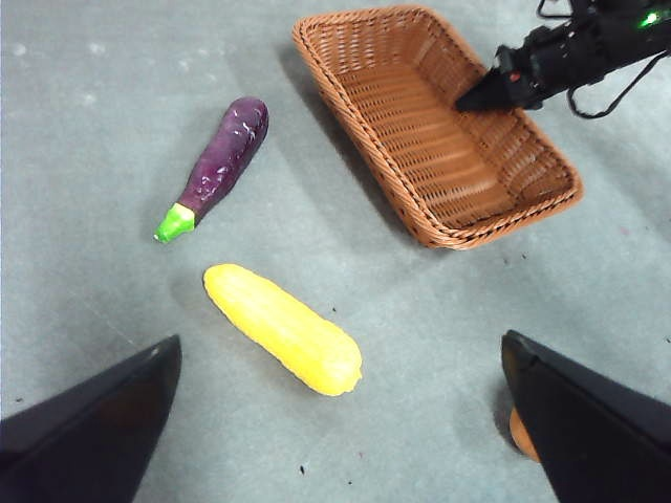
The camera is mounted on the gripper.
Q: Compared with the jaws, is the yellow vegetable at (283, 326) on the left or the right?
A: Compared with the jaws, the yellow vegetable at (283, 326) is off to the left.
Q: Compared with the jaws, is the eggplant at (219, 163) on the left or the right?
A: Compared with the jaws, the eggplant at (219, 163) is off to the left.
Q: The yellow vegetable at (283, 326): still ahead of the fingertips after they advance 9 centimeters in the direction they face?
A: yes
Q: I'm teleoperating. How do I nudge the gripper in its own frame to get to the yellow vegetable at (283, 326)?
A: The fingertips will meet the yellow vegetable at (283, 326) after a gripper-frame move of 4.1 centimeters left, 9.1 centimeters down and 17.4 centimeters forward.
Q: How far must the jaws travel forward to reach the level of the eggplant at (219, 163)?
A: The gripper's remaining advance to be level with the eggplant at (219, 163) is 27.9 centimeters.
